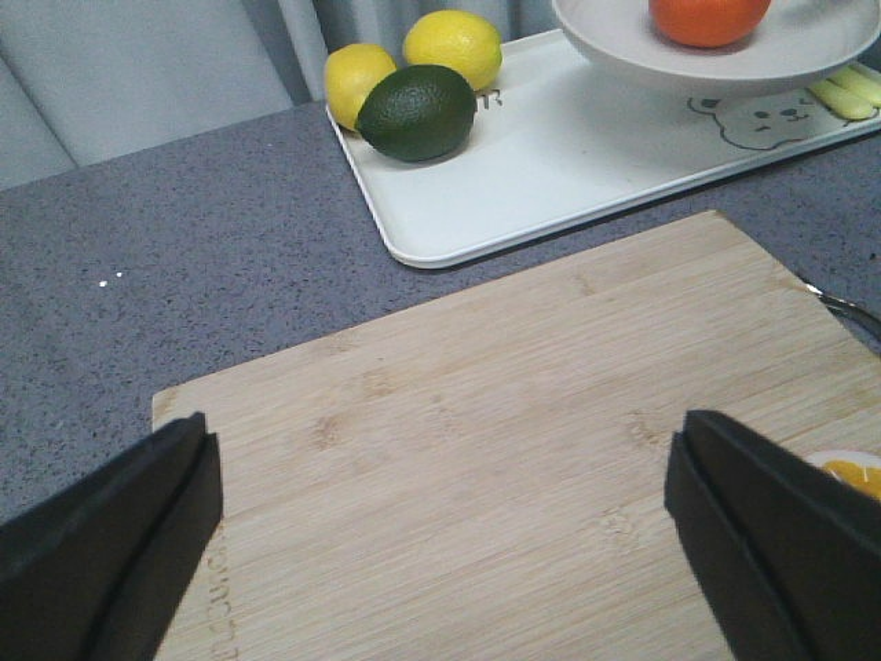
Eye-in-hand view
**Question:** How far left/right, up/down and in/out from the fingertips is the plate at column 805, row 37?
[a] 23.8 cm to the right / 7.7 cm up / 36.9 cm forward [b] 23.8 cm to the left / 7.7 cm down / 36.9 cm forward [c] 23.8 cm to the left / 7.7 cm up / 36.9 cm forward [d] 23.8 cm to the right / 7.7 cm down / 36.9 cm forward
**Answer:** [a]

**Question:** State the lateral offset of the wooden cutting board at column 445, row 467 with respect to the gripper tips. [cm]
**Answer:** 0.4 cm to the right

**Question:** how far forward must the claw go to be level with the wooden cutting board
[a] 7.5 cm [b] 62.1 cm [c] 30.7 cm [d] 15.2 cm
**Answer:** [d]

